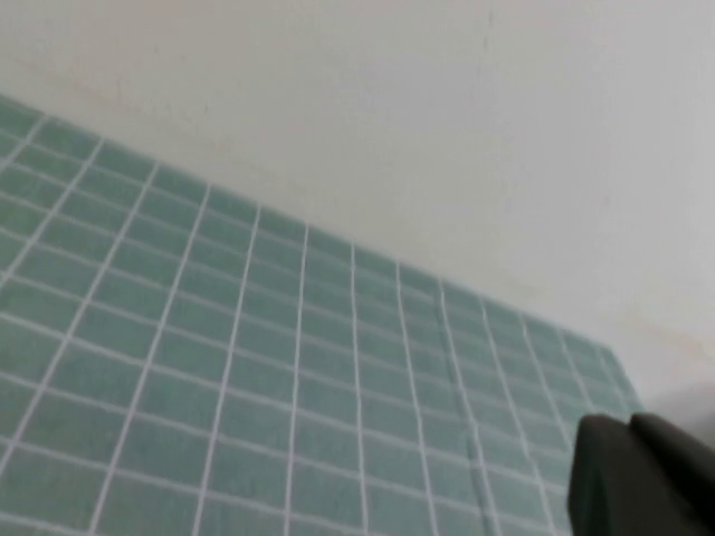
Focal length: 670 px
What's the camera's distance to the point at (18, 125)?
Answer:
514 mm
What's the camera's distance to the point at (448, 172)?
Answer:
574 mm
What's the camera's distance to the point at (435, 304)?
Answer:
604 mm
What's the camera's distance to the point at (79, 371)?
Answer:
375 mm
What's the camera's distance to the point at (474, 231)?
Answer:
609 mm
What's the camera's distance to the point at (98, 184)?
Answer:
506 mm
